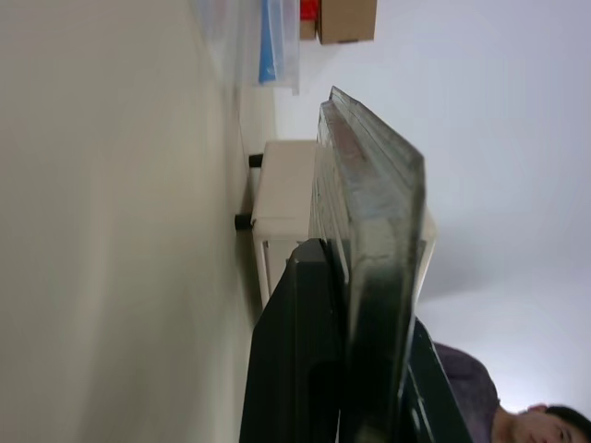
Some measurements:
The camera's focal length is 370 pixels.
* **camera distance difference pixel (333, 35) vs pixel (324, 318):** 57 cm
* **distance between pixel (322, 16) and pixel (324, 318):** 66 cm
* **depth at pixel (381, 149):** 7 cm
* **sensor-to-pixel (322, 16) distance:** 61 cm
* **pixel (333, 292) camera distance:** 7 cm
